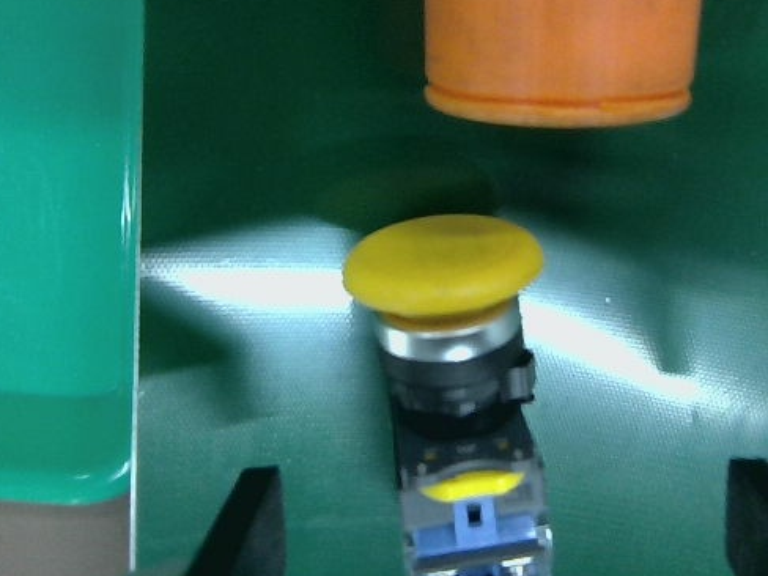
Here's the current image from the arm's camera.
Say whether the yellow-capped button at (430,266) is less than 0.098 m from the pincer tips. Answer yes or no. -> yes
